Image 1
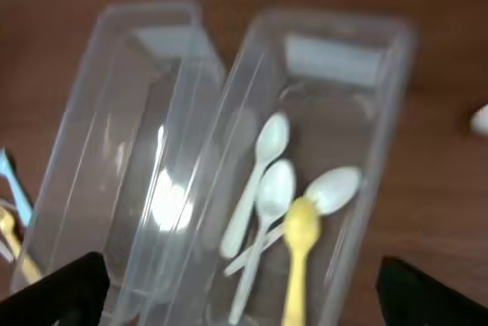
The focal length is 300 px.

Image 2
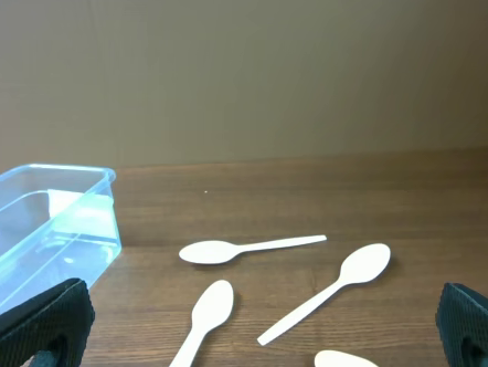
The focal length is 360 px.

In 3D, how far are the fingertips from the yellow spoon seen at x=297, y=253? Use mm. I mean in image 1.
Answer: 204 mm, roughly.
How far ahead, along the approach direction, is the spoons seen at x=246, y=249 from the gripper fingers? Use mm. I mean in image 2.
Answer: That'd be 263 mm.
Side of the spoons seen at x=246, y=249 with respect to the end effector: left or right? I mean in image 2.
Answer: Hmm, left.
